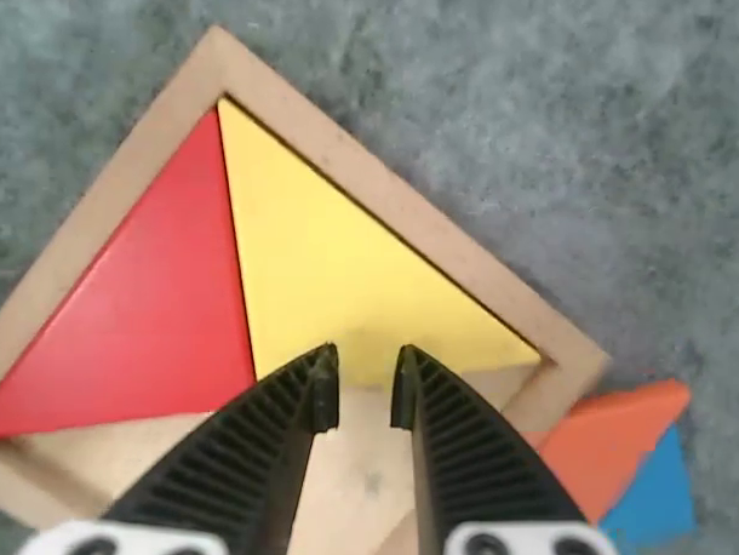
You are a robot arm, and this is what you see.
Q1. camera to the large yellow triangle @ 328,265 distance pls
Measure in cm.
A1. The camera is 12.6 cm from the large yellow triangle @ 328,265.

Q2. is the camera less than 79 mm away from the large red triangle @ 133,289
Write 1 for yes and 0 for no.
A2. 0

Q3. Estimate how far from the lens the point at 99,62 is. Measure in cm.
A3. It's 12.6 cm away.

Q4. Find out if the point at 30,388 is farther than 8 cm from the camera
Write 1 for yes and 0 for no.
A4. 1

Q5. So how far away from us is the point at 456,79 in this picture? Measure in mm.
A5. That's 131 mm.

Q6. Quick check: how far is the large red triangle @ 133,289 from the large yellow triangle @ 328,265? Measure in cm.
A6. Looks like 4.4 cm.

